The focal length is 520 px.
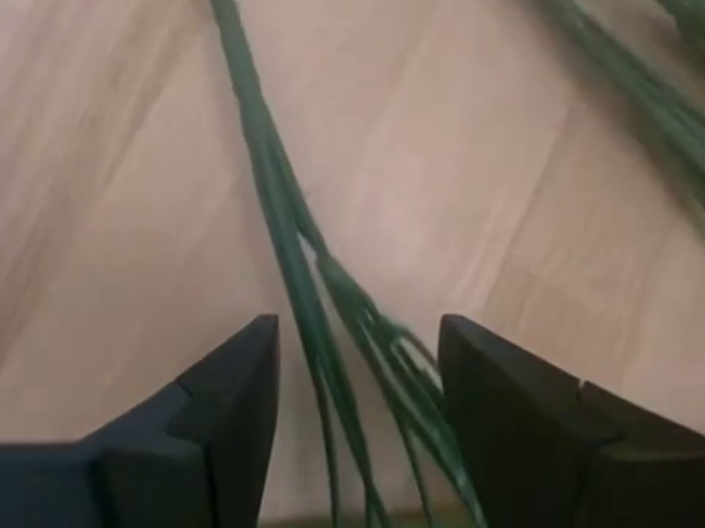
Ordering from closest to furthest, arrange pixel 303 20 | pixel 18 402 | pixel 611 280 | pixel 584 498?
pixel 584 498 → pixel 18 402 → pixel 303 20 → pixel 611 280

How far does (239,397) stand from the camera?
71mm

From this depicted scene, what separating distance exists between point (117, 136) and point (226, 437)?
0.219 ft

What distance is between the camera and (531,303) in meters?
0.134

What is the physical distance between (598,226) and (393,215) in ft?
0.192

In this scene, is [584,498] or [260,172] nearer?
[584,498]

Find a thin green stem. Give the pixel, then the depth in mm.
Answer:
(290,264), 111 mm

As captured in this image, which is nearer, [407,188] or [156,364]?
[156,364]

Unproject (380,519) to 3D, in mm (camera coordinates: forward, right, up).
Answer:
(117, 6, -57)

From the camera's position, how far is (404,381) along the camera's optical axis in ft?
0.392

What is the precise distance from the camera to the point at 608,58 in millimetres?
143

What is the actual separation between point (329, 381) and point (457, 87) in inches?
3.03

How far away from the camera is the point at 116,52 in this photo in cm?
10.2

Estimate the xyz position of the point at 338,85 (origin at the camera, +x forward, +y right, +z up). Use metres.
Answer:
(0.119, -0.003, 0.041)

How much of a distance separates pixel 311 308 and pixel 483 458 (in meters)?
0.046

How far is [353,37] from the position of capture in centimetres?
12.0

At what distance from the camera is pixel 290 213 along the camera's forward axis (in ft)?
0.367

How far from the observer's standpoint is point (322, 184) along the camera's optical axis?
11.6cm
